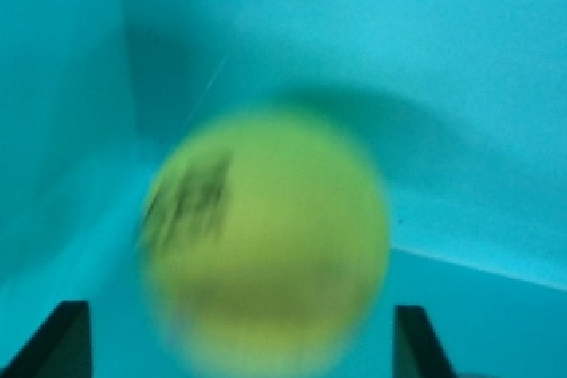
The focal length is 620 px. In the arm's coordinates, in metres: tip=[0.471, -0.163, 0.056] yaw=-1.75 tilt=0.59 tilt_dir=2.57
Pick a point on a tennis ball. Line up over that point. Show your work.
Tennis ball: at (269, 244)
Where the gripper would land: (249, 318)
Error right in the picture ≈ 0.002 m
Error up in the picture ≈ 0.016 m
Picture right, in the arm's axes = (cos(yaw), sin(yaw)) = (cos(-1.75), sin(-1.75)) = (-0.178, -0.984)
Picture up, in the arm's axes = (-sin(yaw), cos(yaw)) = (0.984, -0.178)
Move = error right × picture right + error up × picture up = 0.002 × (-0.178, -0.984) + 0.016 × (0.984, -0.178) = (0.015, -0.005) m
Goal = tip + move = (0.471, -0.163) + (0.015, -0.005) = (0.486, -0.168) m
Distance to move = √(0.015² + (-0.005)²) = 0.016 m
Lined up before moving (within 0.02 m)? 0.016 < 0.02, so yes
